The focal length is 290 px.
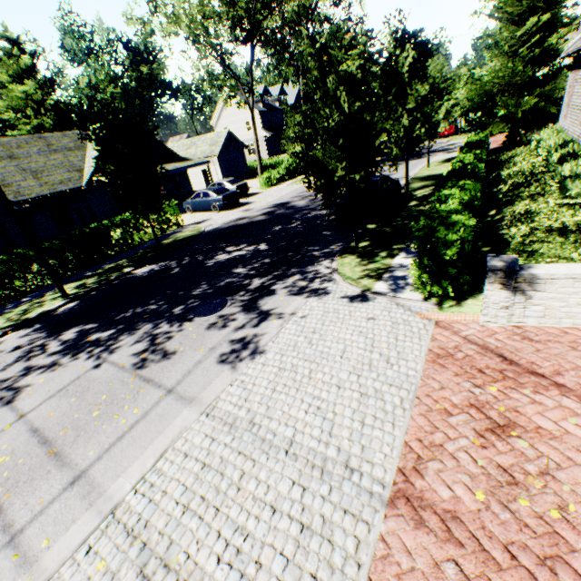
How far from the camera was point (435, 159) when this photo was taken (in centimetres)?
2397

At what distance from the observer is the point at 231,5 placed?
2034 cm

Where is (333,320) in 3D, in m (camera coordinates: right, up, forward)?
(1.03, -0.72, 6.91)

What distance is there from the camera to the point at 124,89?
66.3 meters

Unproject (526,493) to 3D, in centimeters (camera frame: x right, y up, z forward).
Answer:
(259, -223, 320)

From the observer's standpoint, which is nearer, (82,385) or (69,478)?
(69,478)

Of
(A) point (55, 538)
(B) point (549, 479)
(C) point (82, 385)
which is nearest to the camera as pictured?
(B) point (549, 479)

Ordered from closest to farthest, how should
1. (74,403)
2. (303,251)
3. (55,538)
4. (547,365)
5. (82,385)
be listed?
(55,538), (547,365), (74,403), (82,385), (303,251)

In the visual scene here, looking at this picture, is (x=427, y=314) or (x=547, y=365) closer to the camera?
(x=547, y=365)

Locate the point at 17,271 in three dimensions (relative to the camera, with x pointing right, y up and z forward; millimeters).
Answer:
(-11577, 790, 12328)

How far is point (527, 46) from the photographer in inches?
661

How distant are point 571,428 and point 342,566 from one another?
3223 millimetres

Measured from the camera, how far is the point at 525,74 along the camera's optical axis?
56.3 ft

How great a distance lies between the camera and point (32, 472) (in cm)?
482

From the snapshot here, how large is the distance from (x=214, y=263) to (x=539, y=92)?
2182 cm

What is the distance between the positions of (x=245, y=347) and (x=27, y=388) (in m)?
5.31

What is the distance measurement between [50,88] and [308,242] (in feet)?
198

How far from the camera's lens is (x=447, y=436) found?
402 cm

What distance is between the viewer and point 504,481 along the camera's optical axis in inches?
132

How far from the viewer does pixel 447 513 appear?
326cm

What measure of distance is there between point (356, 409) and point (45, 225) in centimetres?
2577

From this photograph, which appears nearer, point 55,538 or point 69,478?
point 55,538

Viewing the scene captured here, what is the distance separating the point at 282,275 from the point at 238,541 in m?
7.21
